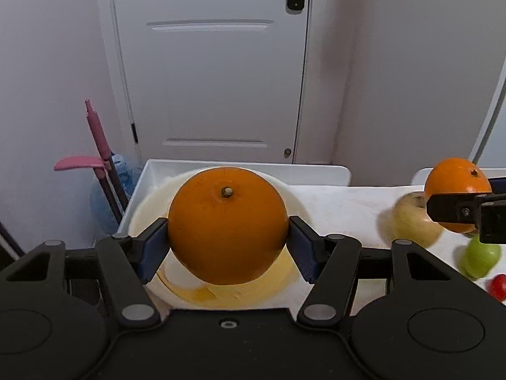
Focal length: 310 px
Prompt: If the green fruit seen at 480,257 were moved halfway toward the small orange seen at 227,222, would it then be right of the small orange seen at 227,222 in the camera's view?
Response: Yes.

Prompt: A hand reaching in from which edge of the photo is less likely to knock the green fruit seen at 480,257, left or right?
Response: Left.

